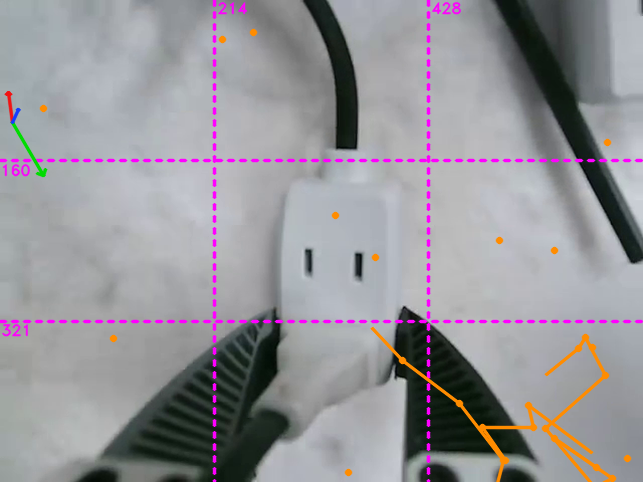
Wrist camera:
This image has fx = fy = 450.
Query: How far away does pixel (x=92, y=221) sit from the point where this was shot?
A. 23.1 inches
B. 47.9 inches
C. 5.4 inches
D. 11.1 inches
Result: C
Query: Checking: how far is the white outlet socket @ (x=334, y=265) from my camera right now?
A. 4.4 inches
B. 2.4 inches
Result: A
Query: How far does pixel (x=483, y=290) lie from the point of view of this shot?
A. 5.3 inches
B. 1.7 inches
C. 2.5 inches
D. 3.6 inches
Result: A
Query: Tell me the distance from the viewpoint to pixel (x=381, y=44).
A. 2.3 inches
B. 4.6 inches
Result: B
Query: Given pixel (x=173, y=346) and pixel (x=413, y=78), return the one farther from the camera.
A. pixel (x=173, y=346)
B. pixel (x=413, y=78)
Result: A
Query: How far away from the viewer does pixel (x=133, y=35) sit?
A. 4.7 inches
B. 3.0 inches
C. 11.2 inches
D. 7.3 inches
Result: A
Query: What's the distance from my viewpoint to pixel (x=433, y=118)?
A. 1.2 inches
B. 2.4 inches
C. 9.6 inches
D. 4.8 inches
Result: D
